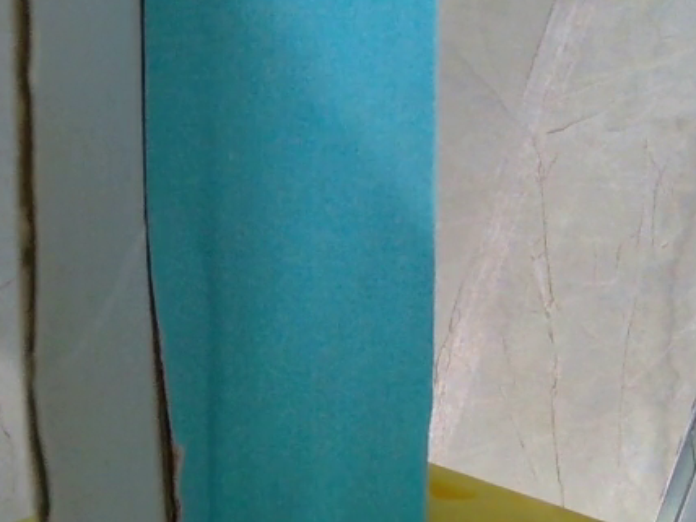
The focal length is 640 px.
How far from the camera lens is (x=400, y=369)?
6.0 centimetres

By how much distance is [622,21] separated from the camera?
0.209 meters

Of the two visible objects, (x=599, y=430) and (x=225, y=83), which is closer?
(x=225, y=83)

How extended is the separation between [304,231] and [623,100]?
0.611ft

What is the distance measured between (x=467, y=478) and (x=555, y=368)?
143 mm

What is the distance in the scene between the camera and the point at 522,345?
8.42 inches

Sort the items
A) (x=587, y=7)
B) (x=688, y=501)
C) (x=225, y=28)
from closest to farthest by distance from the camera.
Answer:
(x=225, y=28)
(x=587, y=7)
(x=688, y=501)

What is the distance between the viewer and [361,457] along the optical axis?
6.0 centimetres

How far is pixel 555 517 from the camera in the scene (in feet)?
0.243

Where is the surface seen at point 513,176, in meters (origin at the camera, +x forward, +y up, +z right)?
(0.207, 0.027, 0.052)

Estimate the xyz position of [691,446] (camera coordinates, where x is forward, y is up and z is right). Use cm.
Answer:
(23.0, -6.4, 11.8)

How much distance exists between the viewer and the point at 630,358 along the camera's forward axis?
0.222m

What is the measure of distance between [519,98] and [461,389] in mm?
95

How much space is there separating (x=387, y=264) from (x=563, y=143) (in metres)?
0.168

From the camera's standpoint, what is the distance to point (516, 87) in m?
0.204

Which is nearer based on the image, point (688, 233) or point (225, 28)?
point (225, 28)

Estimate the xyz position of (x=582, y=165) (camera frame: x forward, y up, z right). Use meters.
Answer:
(0.211, 0.031, 0.075)

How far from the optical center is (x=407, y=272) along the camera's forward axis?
0.059 m

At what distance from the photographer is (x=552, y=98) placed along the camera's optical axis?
20.7 centimetres

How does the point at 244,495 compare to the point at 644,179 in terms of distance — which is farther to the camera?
the point at 644,179

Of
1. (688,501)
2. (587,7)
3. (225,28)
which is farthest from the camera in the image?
(688,501)
